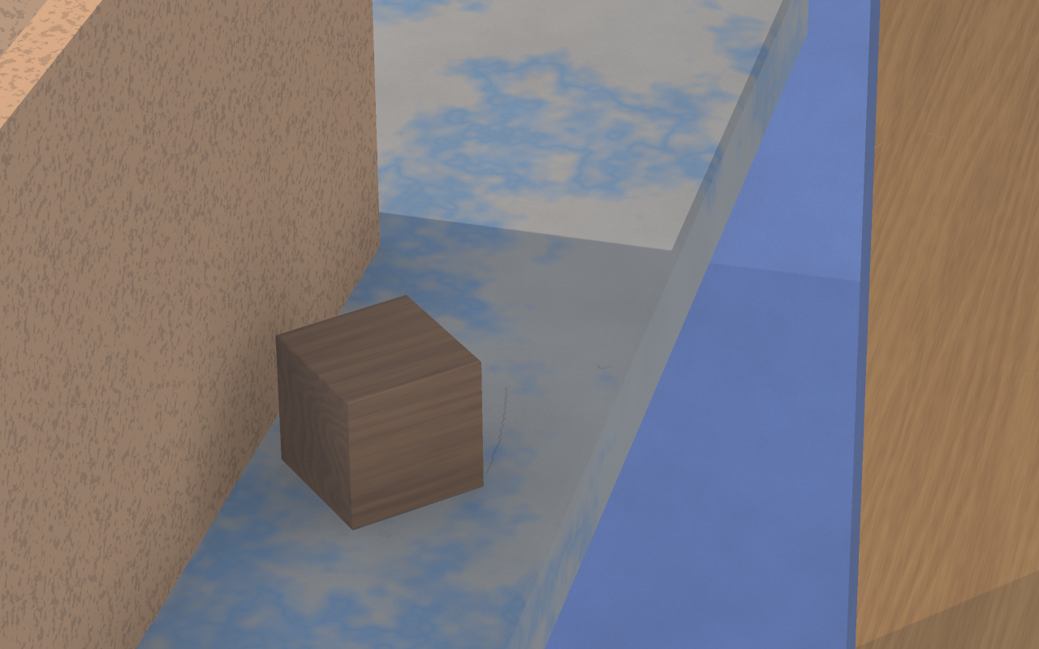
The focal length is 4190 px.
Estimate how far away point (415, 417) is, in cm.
103.6
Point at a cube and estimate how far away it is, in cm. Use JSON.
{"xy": [380, 411], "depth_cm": 102.9}
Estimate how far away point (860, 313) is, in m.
1.450
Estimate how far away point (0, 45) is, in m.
1.148
